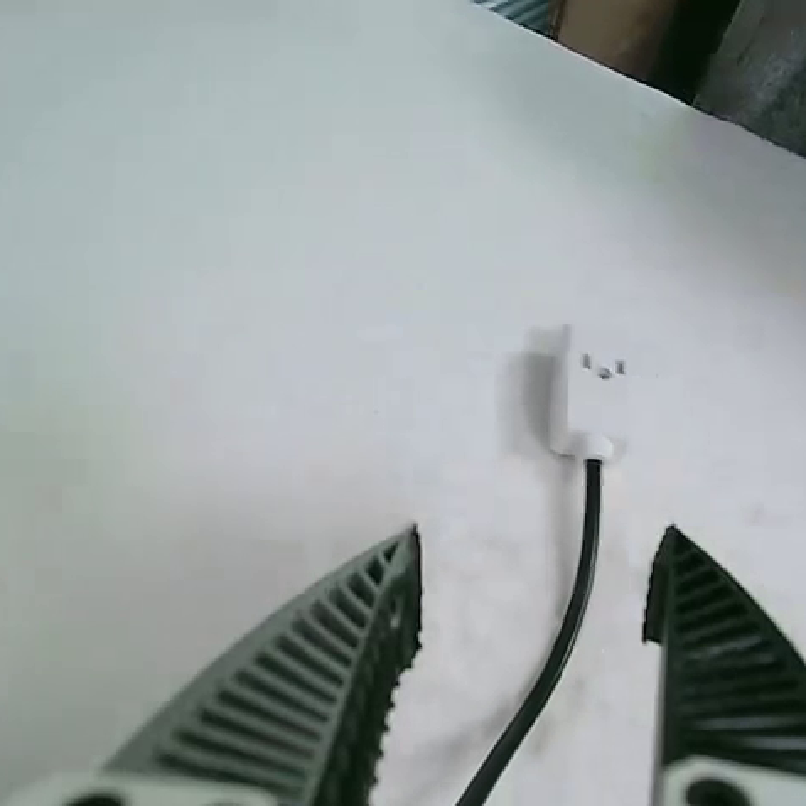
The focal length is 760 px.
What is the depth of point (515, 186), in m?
0.303
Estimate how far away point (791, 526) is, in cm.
23.5
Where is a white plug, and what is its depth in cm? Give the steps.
Location: (589, 400)
Edges: (551, 392), (627, 396)
Span in the image = √((627 − 551)² + (396 − 392)²) = 76 px
Actual span ≈ 2.4 cm
Depth = focal length × actual span ÷ span in the image = 760 × 2.4 ÷ 76 = 24.0 cm
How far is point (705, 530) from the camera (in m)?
0.230
